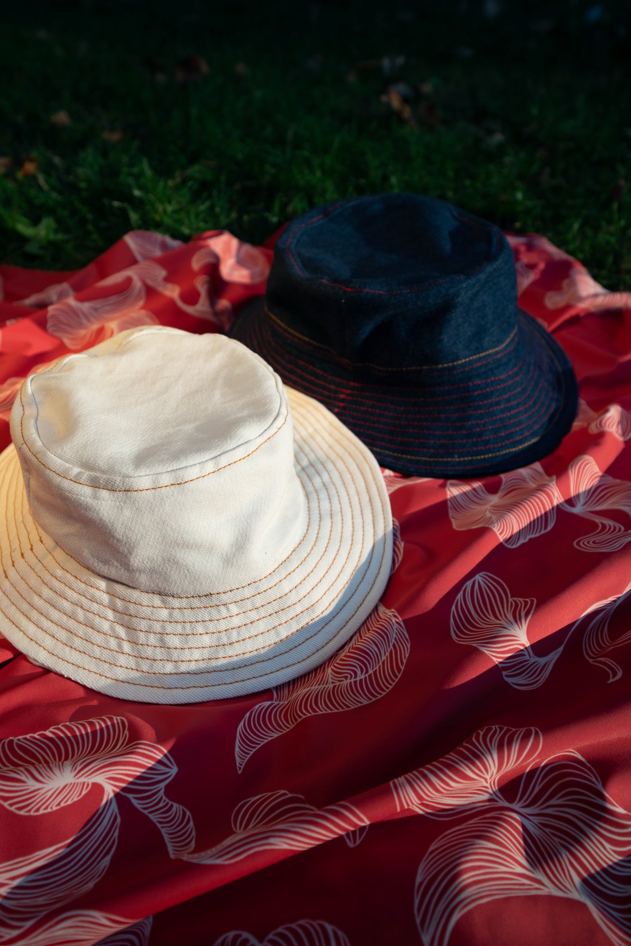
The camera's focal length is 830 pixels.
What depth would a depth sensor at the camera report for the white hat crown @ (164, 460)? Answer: The depth at the white hat crown @ (164, 460) is 18.6 inches.
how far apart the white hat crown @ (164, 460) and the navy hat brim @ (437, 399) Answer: The distance from the white hat crown @ (164, 460) to the navy hat brim @ (437, 399) is 10.1 inches.
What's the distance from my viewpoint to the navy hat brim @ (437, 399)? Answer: The distance between the camera and the navy hat brim @ (437, 399) comes out to 25.4 inches.
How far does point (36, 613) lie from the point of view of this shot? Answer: Measured from the camera, point (36, 613) is 20.0 inches away.
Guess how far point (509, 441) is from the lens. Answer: The camera is separated from point (509, 441) by 25.8 inches.
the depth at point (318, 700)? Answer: Point (318, 700) has a depth from the camera of 20.3 inches.
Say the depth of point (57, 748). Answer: Point (57, 748) sits 19.1 inches from the camera.
